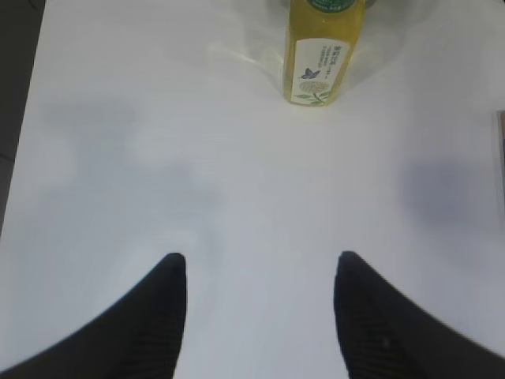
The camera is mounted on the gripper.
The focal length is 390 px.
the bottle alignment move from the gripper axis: right: 2.1 inches, up: 2.0 inches
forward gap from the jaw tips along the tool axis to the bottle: 9.8 inches
